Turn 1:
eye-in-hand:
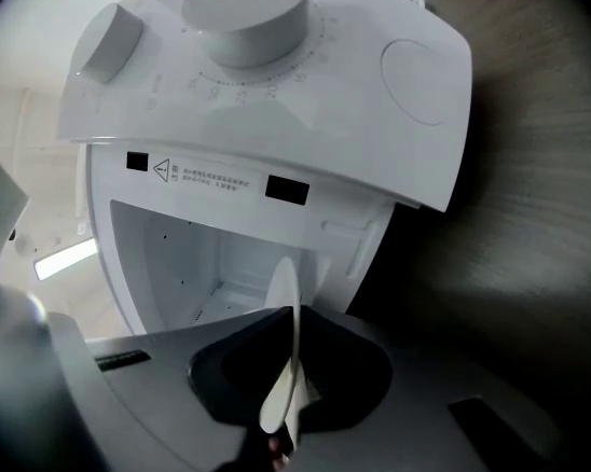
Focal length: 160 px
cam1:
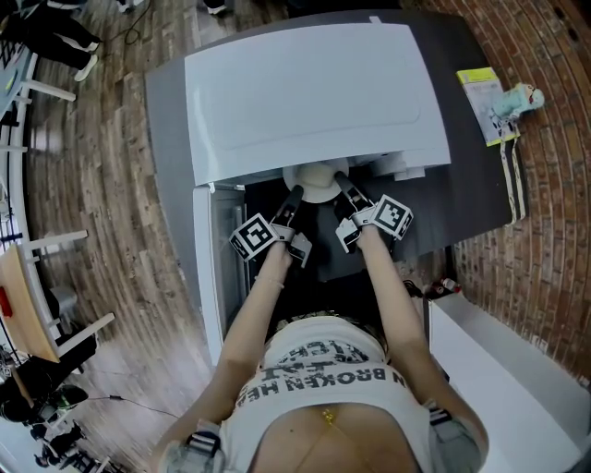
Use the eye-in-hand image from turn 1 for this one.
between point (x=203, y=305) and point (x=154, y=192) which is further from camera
It would be point (x=203, y=305).
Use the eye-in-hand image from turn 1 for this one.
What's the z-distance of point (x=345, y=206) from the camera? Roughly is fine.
Roughly 9 cm from the viewpoint.
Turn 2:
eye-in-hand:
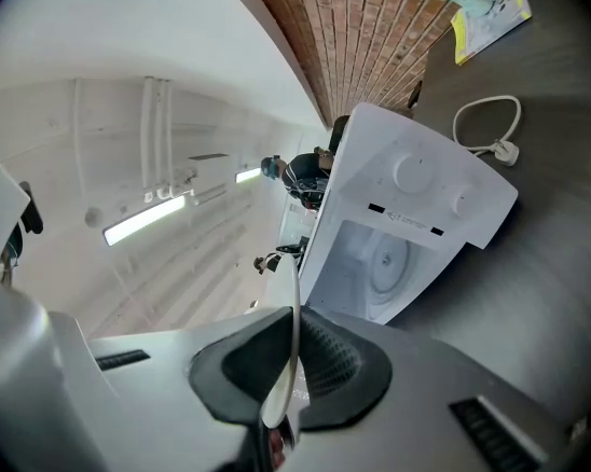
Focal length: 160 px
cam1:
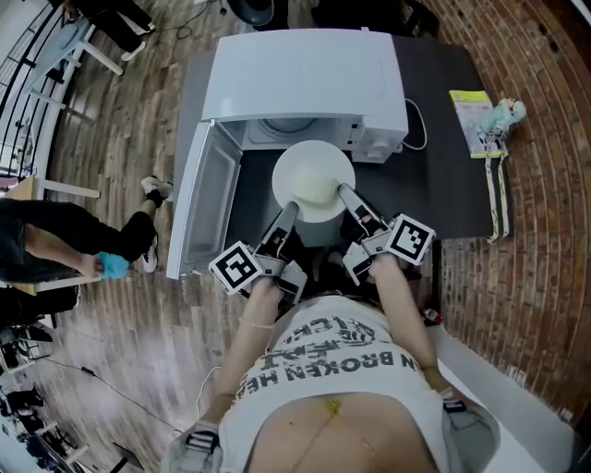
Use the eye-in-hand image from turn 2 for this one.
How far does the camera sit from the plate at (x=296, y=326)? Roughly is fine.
The plate at (x=296, y=326) sits about 10 cm away.
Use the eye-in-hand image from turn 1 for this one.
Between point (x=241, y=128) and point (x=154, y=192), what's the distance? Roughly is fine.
The distance is about 8 cm.
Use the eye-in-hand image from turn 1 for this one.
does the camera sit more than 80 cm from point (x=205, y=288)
No.
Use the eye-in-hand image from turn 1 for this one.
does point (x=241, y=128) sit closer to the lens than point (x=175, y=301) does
Yes.
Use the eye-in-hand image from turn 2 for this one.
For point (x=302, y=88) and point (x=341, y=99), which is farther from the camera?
Looks like point (x=341, y=99).
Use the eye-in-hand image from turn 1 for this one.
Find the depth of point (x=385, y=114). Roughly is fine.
Maybe 4 cm.
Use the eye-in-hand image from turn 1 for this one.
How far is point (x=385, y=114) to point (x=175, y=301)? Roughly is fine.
Just about 37 cm.
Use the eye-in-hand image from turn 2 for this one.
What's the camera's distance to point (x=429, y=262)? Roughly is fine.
Close to 23 cm.
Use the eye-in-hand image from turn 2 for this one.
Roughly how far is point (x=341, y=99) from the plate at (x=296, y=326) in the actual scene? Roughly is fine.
Approximately 224 cm.
